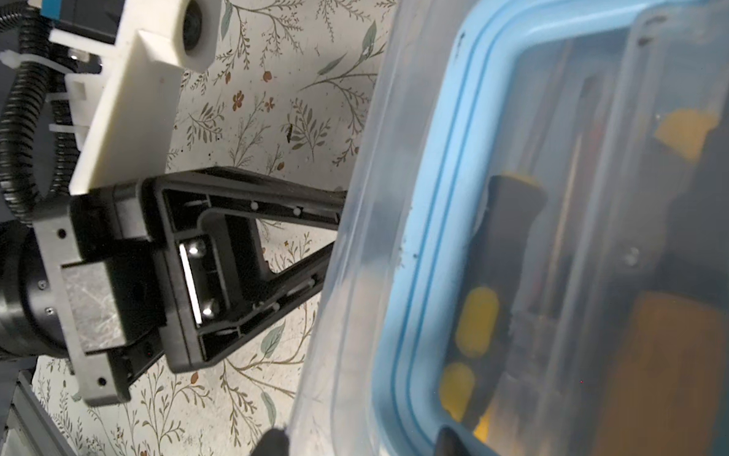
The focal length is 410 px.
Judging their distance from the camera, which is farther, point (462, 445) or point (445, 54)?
point (445, 54)

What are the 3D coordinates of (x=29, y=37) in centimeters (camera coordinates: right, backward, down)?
(-12.8, -15.5, -6.8)

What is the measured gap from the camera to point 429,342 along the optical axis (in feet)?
0.344

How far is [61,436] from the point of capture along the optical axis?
472 millimetres

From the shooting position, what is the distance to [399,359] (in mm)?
106

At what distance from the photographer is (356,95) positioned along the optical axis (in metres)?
0.292

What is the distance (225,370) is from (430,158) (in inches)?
11.19

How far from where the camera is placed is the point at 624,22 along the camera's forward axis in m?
0.087

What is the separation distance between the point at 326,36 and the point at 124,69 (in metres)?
0.201

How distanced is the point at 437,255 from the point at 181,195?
0.093 m

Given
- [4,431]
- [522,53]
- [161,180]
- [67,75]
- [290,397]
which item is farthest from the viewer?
[4,431]

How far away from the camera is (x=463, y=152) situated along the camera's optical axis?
0.105m

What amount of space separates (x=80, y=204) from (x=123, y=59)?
52 millimetres

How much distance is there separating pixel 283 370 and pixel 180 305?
0.549ft

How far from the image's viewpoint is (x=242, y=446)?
307 millimetres

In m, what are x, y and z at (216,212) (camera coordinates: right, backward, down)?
(-0.052, -0.144, -0.005)

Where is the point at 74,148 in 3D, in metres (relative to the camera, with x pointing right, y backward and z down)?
(-0.117, -0.165, -0.030)

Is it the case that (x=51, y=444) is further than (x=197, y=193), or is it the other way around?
(x=51, y=444)

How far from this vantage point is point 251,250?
6.81 inches

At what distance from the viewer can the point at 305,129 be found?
316mm

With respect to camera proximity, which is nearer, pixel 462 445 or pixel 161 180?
pixel 462 445

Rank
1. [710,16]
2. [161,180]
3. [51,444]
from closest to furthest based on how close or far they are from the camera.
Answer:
[710,16] < [161,180] < [51,444]

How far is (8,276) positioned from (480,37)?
18.0 cm
